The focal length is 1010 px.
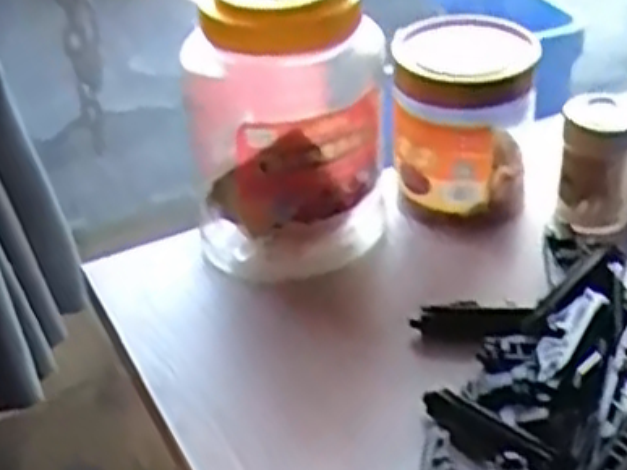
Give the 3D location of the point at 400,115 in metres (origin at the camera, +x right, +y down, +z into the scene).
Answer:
(0.055, -0.074, 0.632)

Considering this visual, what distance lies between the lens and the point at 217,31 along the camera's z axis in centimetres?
56.4

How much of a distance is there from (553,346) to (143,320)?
0.764 ft

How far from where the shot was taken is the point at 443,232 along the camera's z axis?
64.6 centimetres

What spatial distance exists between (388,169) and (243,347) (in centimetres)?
14.7

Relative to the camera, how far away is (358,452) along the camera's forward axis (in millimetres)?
511

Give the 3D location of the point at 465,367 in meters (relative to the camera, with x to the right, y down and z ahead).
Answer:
(0.079, 0.068, 0.521)

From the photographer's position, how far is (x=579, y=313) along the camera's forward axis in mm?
505

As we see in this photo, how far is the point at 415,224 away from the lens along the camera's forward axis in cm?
64.6

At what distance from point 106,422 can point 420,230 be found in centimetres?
71.9

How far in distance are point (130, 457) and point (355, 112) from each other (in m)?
0.824

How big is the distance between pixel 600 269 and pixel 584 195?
3.98 inches

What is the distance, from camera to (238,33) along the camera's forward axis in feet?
1.811

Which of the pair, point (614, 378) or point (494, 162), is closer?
point (614, 378)

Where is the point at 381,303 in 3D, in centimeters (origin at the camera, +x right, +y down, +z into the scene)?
(4.2, 4.2, 61.9)

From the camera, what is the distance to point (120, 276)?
23.55 inches

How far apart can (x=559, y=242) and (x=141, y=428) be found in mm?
733

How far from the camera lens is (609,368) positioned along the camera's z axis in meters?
0.470

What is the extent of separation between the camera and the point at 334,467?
1.653ft

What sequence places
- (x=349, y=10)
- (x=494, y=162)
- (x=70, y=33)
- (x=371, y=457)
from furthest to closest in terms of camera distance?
(x=70, y=33) > (x=494, y=162) > (x=349, y=10) > (x=371, y=457)

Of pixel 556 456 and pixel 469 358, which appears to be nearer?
pixel 556 456

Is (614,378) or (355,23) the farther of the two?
(355,23)

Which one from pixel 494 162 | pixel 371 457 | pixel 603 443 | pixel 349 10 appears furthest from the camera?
pixel 494 162
